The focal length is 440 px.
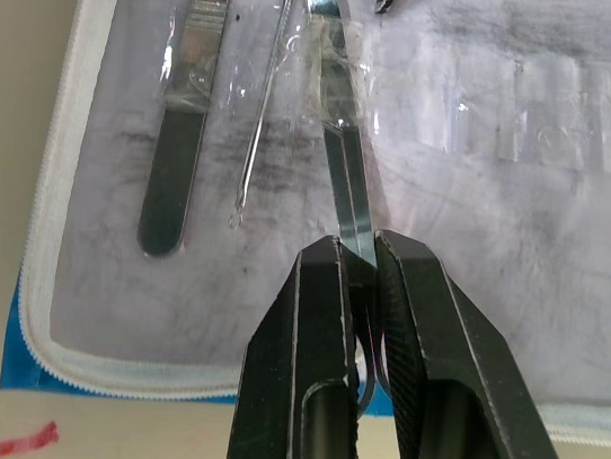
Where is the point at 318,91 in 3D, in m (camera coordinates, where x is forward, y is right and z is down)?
(0.116, 0.003, -0.036)

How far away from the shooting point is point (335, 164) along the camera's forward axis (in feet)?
0.370

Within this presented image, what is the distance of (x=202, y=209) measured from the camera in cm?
11.2

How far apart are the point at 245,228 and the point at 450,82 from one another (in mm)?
72

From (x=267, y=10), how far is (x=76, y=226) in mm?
78

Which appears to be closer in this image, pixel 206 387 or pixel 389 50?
pixel 206 387

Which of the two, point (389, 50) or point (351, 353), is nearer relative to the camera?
point (351, 353)

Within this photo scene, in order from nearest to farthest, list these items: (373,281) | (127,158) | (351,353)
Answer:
(351,353) → (373,281) → (127,158)

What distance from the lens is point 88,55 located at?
0.403 ft

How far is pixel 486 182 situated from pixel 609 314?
0.053 m

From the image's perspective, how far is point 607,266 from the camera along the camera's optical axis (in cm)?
12.8

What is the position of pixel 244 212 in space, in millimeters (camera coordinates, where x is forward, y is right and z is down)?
(112, -15, -4)

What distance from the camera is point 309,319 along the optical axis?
6.7 centimetres

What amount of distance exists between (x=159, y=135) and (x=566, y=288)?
0.392 feet

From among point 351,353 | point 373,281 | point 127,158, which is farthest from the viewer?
point 127,158

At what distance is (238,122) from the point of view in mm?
115

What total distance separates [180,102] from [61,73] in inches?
1.52

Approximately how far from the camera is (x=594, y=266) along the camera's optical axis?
0.127 meters

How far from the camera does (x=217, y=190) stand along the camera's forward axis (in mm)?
113

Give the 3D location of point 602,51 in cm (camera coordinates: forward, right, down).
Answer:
(13.8, 9.6, -5.8)

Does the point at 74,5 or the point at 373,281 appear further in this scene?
the point at 74,5

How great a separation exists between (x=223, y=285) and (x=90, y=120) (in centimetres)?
5.9

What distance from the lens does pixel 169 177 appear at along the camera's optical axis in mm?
113
